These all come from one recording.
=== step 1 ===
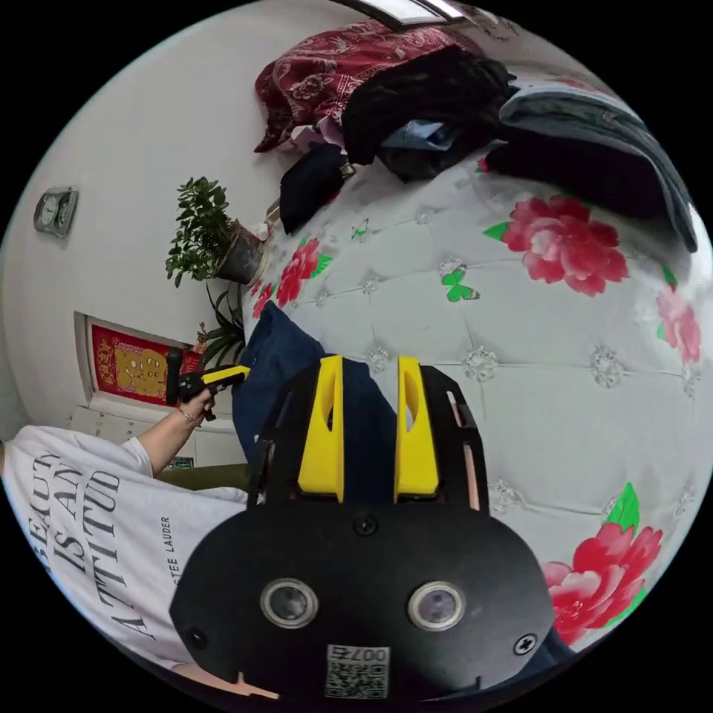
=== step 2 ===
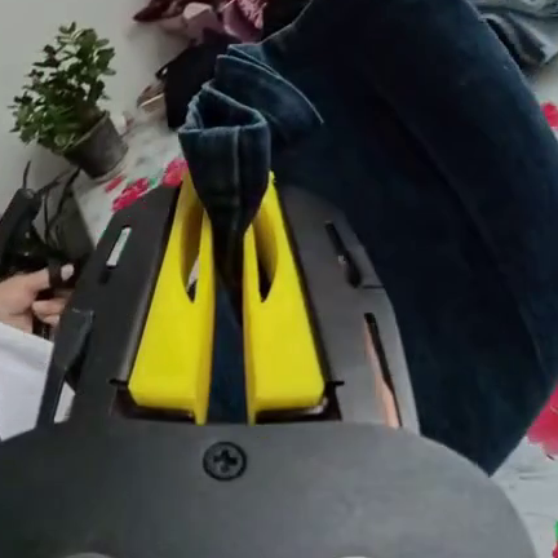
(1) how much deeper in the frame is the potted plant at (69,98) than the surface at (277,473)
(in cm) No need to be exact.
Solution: Roughly 96cm farther from the camera.
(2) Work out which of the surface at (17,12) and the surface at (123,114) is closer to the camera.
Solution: The surface at (17,12), I think.
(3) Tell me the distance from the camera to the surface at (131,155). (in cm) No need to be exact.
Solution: About 126cm from the camera.
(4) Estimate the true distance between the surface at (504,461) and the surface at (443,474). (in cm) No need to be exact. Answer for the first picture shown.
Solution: I'd say 17cm.
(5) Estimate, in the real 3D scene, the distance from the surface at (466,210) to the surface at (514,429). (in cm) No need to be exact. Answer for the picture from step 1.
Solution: It comes to 33cm.
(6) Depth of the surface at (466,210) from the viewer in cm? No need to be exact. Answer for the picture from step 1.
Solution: Roughly 26cm.
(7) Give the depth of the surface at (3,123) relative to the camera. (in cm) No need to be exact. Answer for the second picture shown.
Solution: That's 118cm.
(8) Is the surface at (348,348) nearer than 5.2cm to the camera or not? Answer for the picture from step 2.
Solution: No.
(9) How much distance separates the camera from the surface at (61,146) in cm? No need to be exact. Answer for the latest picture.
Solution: The depth is 104cm.
